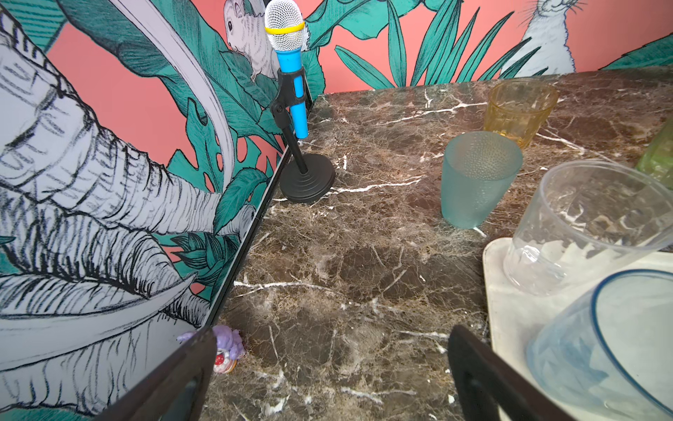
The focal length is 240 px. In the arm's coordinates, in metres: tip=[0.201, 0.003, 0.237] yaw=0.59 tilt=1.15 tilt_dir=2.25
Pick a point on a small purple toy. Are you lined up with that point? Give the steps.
Small purple toy: pixel (225, 346)
Where the gripper would land if lowered vertically: (369, 382)
Gap right in the picture ≈ -0.171 m
Gap up in the picture ≈ 0.036 m
Picture right, in the arm's axes = (cos(yaw), sin(yaw)) = (cos(0.59), sin(0.59)) = (0.831, 0.556)
Picture up, in the arm's axes = (-sin(yaw), cos(yaw)) = (-0.556, 0.831)
Move = gap right · picture right + gap up · picture up = -0.171 · (0.831, 0.556) + 0.036 · (-0.556, 0.831) = (-0.162, -0.065) m
Goal = tip + move = (0.201, 0.003) + (-0.162, -0.065) = (0.039, -0.062) m
Distance to move = √((-0.162)² + (-0.065)²) = 0.175 m
Lined up (within 0.02 m)? 0.175 ≥ 0.02, so no
